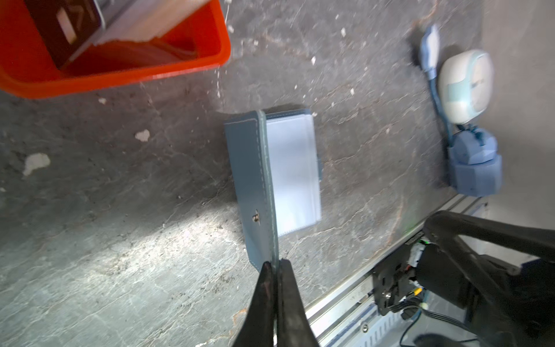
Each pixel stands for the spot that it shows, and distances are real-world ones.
d(the spot at pixel (294, 267), the spot at pixel (334, 256)) = 5.5 cm
the spot at pixel (173, 253) camera depth = 14.4 cm
the spot at pixel (410, 271) distance to camera = 29.1 cm
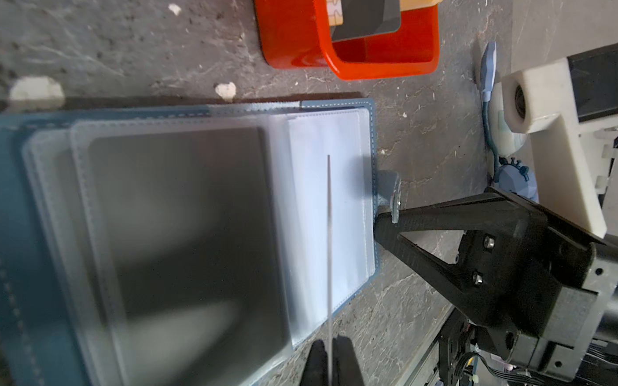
d(the spot at pixel (529, 26), the spot at pixel (23, 51)) = 68.6 cm
the spot at pixel (462, 369) camera depth = 31.6 cm
the spot at pixel (119, 139) distance to camera = 8.6 cm
